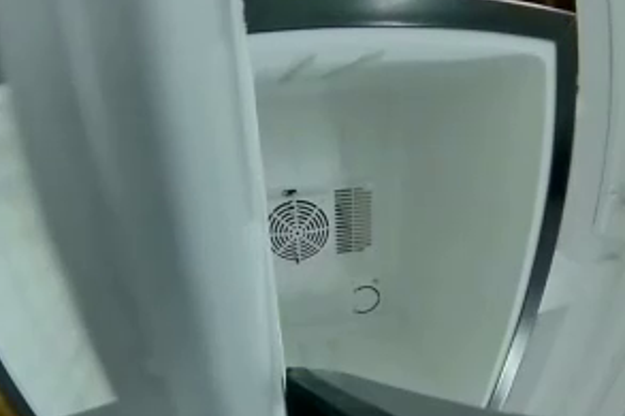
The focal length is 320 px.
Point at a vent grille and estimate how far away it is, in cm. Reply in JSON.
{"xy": [350, 201], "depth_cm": 38.8}
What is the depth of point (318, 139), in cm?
36.0
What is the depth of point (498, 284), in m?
0.223
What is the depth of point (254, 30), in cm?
14.4
